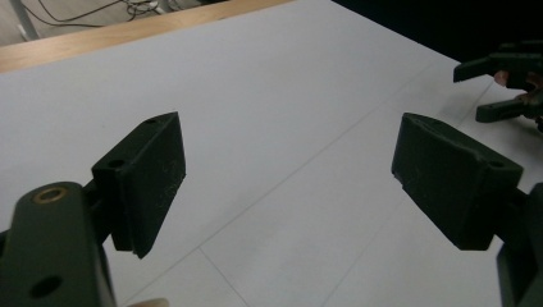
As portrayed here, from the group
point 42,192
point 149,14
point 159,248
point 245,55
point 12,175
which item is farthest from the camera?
point 149,14

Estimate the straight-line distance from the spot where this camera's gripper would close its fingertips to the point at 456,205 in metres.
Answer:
0.059

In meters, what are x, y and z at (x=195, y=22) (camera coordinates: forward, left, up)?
(0.502, 0.138, 0.239)

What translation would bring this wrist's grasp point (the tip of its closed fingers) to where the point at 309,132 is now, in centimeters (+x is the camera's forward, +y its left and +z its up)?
(20.8, -3.8, 1.9)

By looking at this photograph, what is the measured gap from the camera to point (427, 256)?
0.235 meters

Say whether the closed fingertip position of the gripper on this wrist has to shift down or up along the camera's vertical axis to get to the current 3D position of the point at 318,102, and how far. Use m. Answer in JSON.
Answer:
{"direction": "up", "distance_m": 0.060}

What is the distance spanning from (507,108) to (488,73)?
0.075 meters

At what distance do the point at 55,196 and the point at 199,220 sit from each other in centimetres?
16.5

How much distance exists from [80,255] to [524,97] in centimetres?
41.8

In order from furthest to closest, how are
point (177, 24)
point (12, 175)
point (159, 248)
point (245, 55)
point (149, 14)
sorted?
point (149, 14), point (177, 24), point (245, 55), point (12, 175), point (159, 248)

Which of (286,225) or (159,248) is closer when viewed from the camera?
(159,248)

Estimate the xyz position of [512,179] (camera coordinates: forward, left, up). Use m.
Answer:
(0.068, -0.060, -0.006)

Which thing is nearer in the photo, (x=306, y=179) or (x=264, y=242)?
(x=264, y=242)

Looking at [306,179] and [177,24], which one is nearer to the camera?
[306,179]

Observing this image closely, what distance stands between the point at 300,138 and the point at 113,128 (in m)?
0.192

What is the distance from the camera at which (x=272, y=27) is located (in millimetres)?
486

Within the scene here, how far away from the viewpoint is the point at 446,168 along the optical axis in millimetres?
81

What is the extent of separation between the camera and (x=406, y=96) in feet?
1.317

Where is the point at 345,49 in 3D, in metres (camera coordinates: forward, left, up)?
(0.472, -0.126, 0.178)

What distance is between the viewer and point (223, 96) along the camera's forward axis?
1.099 ft

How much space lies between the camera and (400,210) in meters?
0.263

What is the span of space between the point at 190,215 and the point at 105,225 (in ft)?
0.520

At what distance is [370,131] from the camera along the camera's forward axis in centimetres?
33.6

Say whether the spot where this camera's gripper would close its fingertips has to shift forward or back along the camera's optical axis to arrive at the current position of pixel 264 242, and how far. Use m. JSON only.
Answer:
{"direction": "forward", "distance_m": 0.113}

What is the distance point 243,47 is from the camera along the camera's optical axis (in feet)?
1.379

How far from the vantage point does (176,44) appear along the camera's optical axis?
0.401 metres

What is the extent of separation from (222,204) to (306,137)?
124 mm
